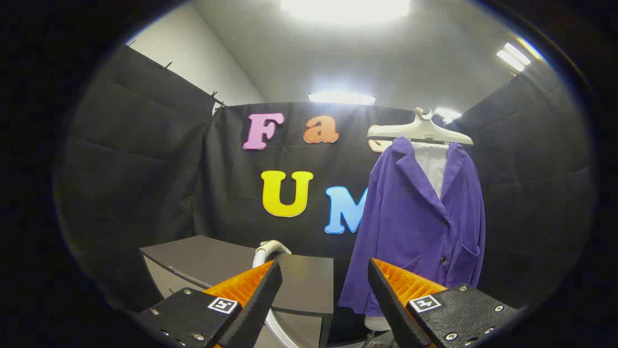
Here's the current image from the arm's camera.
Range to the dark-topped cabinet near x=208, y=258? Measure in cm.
Roughly 37.1 cm.
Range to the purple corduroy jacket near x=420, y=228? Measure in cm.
Roughly 37.2 cm.
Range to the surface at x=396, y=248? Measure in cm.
Roughly 37.6 cm.
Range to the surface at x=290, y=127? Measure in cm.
Roughly 117.7 cm.
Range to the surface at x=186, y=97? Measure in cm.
Roughly 89.4 cm.
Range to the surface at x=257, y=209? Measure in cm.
Roughly 101.3 cm.
